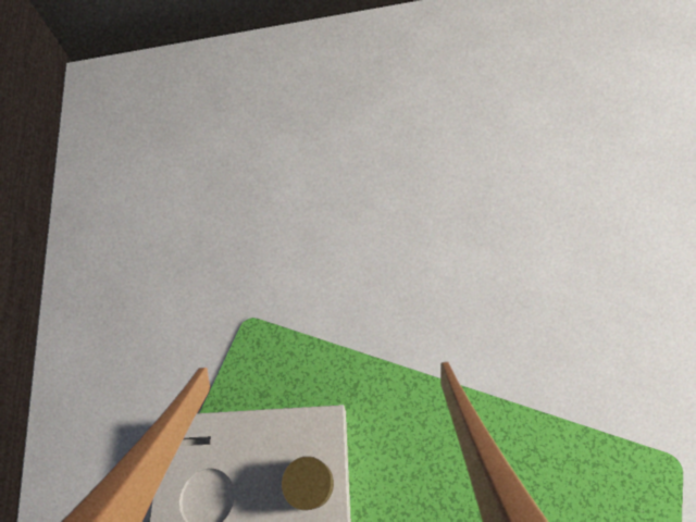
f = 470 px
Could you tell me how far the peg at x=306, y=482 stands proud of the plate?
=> about 1 inch
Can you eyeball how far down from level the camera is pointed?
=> about 63°
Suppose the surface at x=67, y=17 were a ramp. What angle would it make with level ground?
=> about 90°
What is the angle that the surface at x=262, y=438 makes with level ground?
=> about 0°
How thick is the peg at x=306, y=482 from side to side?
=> about 1 inch
